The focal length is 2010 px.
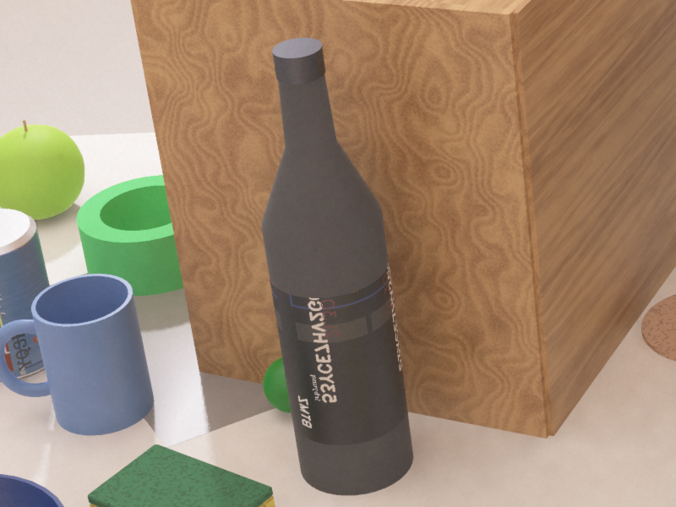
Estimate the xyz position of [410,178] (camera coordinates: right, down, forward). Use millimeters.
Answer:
(46, -48, 1288)

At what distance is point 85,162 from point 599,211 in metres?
0.602

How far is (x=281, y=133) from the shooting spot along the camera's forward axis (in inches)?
51.99

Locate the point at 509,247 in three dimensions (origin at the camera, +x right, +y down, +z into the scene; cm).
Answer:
(10.9, -0.4, 127.6)

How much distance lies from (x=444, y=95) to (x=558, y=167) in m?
0.095

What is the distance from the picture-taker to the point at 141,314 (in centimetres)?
155.0

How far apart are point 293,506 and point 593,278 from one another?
25.7cm

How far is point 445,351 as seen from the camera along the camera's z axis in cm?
134.4

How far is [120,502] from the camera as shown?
1285 mm

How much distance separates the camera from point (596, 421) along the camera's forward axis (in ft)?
4.429

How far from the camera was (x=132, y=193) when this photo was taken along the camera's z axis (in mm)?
1635

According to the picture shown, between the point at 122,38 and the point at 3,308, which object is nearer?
the point at 3,308

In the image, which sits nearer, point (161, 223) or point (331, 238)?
point (331, 238)

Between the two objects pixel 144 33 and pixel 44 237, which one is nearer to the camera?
pixel 144 33

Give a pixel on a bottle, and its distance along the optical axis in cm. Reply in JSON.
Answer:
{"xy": [332, 295], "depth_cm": 123.7}

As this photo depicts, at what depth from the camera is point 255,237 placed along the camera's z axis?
137.6 cm

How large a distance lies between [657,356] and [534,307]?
0.160 metres

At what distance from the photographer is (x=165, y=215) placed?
1648 mm
